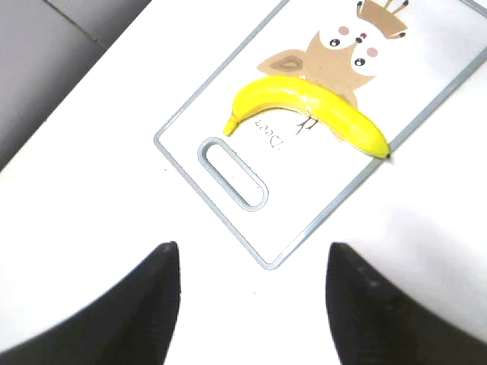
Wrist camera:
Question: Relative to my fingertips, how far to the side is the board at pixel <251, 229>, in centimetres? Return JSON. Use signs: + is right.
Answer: {"right_cm": 0.5}

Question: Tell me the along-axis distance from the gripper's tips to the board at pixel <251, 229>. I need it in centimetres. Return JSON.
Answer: {"value_cm": 26.2}

